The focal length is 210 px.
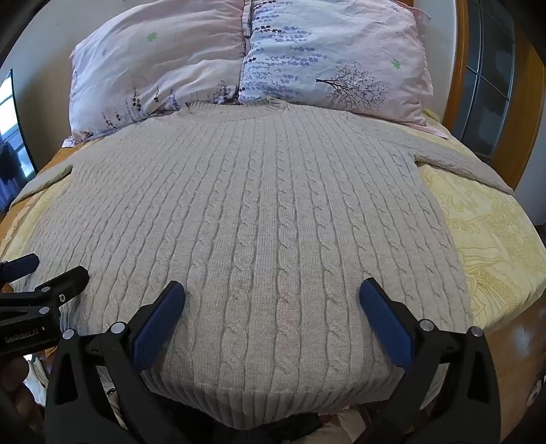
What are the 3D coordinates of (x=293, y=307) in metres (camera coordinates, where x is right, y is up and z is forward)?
(0.012, -0.045, 0.106)

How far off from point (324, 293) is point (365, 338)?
35mm

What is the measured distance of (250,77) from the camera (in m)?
0.34

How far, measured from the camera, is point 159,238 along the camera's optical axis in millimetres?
139

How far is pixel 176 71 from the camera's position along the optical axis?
32.6 centimetres

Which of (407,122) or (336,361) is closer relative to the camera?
(336,361)

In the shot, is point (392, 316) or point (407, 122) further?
point (407, 122)

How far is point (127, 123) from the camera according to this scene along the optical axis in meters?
0.38

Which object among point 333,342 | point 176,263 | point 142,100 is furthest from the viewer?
point 142,100

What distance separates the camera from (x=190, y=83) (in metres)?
0.34

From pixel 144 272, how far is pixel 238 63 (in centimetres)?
44.2

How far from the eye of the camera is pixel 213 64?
336 mm

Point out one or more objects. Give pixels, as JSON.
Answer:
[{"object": "wooden headboard", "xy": [457, 68]}, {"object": "yellow patterned bedsheet", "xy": [495, 239]}]

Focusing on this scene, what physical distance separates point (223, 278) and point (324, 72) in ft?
1.29

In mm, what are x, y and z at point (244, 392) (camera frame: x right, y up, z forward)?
(-13, -79, 75)

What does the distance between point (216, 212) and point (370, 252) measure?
115 millimetres

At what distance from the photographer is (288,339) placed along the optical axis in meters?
0.09

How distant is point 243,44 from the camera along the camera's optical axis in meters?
0.33
